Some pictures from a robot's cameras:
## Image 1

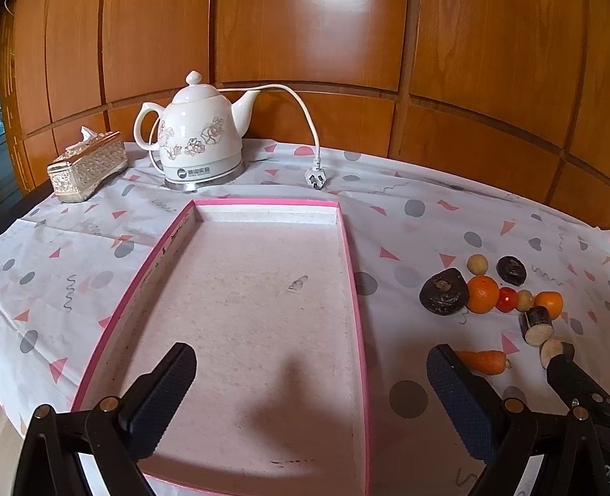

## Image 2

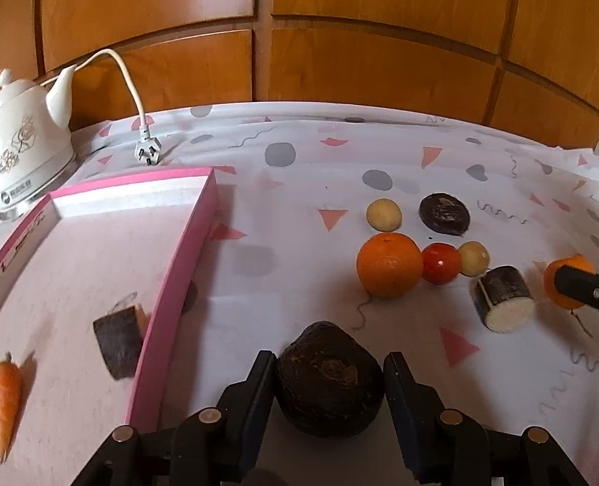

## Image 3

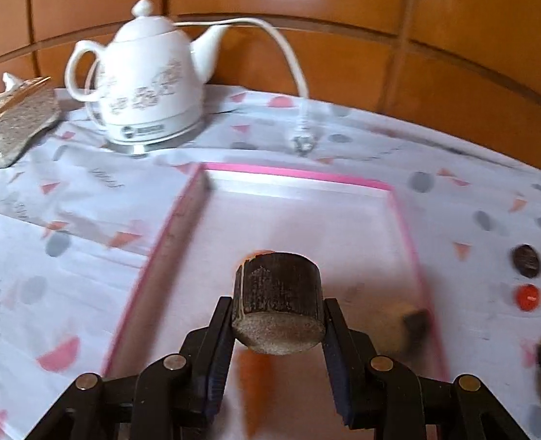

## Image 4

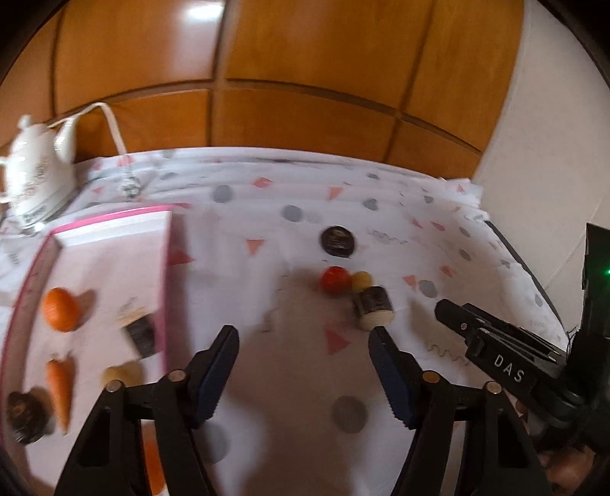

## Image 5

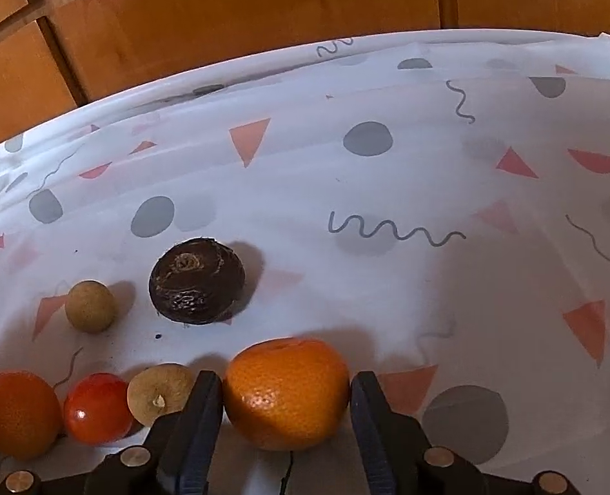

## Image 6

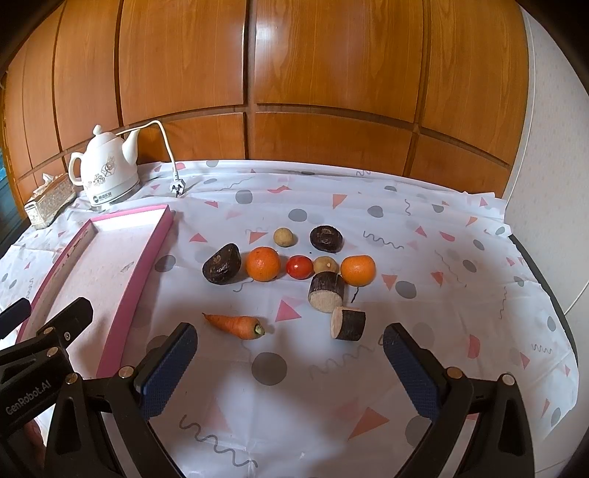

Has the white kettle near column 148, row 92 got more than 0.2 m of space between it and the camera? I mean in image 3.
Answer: yes
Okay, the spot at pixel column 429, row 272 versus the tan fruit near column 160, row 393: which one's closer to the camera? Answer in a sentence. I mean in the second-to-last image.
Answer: Looking at the spot at pixel column 429, row 272 and the tan fruit near column 160, row 393, the camera sits closer to the tan fruit near column 160, row 393.
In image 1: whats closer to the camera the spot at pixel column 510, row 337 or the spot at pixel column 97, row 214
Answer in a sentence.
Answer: The spot at pixel column 510, row 337 and the spot at pixel column 97, row 214 differ in depth, and the closer of them is the spot at pixel column 510, row 337.
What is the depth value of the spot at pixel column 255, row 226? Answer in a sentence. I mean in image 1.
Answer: The photo places the spot at pixel column 255, row 226 at a depth of 0.327 m.
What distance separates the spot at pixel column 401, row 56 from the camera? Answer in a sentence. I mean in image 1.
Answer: Along the camera's viewing axis, the spot at pixel column 401, row 56 is 0.381 m out.
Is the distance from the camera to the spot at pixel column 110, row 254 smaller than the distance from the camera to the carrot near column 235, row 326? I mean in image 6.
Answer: no
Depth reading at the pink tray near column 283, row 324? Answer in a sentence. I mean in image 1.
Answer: The pink tray near column 283, row 324 sits 0.215 m from the camera.
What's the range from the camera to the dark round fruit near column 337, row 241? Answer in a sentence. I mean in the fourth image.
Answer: The z-distance from the camera to the dark round fruit near column 337, row 241 is 0.259 m.
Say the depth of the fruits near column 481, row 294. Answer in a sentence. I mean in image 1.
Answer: The z-distance from the camera to the fruits near column 481, row 294 is 0.225 m.
